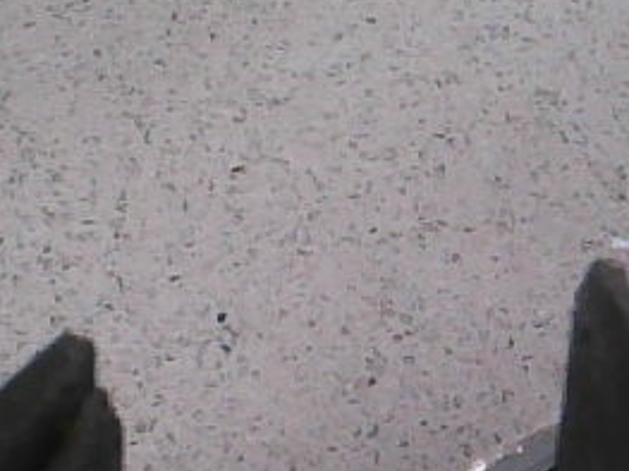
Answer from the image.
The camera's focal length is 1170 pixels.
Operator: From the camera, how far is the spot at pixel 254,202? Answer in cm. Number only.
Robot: 30.4
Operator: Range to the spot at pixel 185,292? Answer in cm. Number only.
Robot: 29.2
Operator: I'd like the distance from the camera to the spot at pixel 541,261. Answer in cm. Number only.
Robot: 29.8
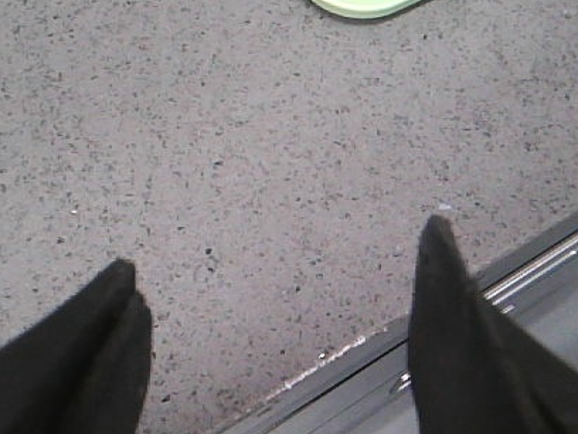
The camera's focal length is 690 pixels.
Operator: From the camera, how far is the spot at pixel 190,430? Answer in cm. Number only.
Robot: 26.0
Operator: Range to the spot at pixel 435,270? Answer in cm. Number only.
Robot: 11.6
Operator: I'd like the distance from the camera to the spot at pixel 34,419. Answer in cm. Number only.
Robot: 7.7
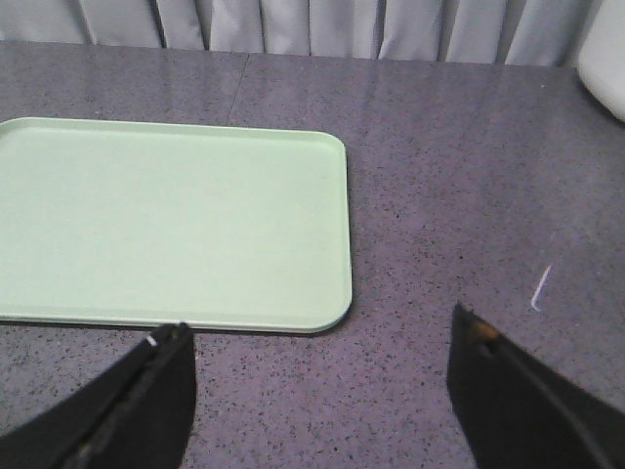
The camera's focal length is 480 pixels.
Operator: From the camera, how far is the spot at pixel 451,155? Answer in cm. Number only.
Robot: 52.9
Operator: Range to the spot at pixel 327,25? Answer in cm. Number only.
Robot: 69.3
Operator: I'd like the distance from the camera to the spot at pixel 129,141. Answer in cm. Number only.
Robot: 52.2
